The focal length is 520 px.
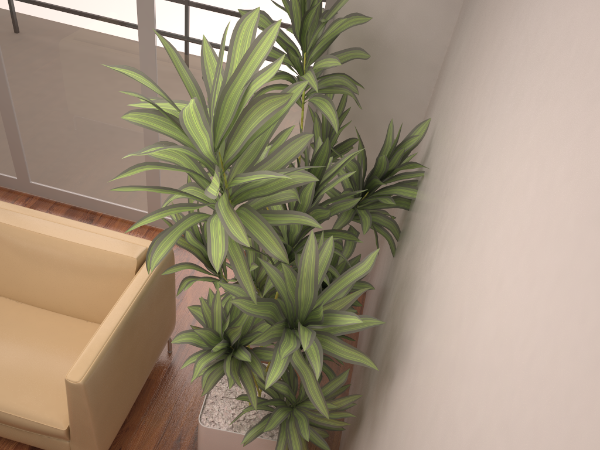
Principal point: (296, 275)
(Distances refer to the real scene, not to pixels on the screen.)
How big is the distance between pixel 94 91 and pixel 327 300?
2401mm

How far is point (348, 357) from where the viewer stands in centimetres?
164

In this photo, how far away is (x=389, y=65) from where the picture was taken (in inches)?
108

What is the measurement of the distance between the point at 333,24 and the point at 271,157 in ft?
2.95

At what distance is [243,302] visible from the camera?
1.57 m

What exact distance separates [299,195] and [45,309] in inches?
59.8

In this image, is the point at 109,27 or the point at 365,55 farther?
the point at 109,27

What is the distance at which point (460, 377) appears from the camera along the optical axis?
3.21 ft

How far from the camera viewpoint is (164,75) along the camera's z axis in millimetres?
3054

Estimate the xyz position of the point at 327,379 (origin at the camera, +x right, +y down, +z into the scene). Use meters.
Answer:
(0.18, 0.62, 3.07)

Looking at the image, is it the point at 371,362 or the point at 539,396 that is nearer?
the point at 539,396

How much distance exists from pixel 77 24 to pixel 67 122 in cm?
67

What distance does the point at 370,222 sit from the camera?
2.30 m

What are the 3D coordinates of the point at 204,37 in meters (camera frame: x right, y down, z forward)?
(-0.26, -0.68, 1.47)

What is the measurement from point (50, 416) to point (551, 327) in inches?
84.2

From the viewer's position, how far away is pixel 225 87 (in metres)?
1.33

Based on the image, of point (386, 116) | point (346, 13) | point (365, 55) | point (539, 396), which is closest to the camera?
point (539, 396)

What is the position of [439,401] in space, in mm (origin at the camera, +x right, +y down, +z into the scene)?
(298, 262, 1075)

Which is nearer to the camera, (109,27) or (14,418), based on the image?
(14,418)

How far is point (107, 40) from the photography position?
2.99 meters

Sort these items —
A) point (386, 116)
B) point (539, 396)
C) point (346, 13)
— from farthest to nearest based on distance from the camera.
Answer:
point (386, 116) → point (346, 13) → point (539, 396)

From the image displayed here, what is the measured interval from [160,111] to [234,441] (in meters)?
1.59

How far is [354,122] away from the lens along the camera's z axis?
299 cm
